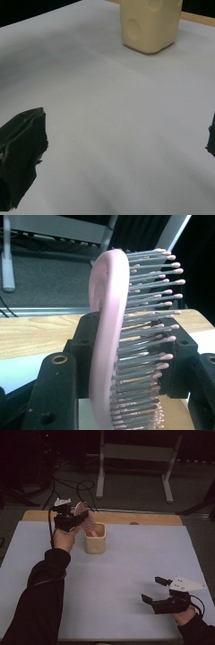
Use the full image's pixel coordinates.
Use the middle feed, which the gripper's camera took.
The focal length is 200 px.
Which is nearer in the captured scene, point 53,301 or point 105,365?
point 105,365

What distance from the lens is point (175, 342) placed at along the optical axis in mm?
82

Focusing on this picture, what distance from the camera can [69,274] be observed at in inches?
62.57

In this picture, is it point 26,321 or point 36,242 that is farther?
point 36,242

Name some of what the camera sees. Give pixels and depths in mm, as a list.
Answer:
- pink hairbrush (110, 345): 69 mm

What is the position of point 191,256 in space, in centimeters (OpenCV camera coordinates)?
(57.0, -44.4, 130.4)

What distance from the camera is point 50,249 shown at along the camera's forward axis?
5.839 feet

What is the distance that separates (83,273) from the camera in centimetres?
167.6

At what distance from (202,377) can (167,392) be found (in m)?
0.022

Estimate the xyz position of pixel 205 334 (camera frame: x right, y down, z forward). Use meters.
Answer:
(0.235, 0.029, 0.464)

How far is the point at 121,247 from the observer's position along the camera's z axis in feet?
7.322

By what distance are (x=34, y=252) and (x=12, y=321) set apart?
1.531 meters

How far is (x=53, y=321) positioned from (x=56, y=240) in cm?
183.2

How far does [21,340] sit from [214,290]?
1241 millimetres

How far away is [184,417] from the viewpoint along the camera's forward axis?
17.1cm

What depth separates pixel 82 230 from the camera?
4.916 feet

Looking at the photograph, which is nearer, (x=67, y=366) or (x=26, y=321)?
(x=67, y=366)

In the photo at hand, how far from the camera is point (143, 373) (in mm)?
81
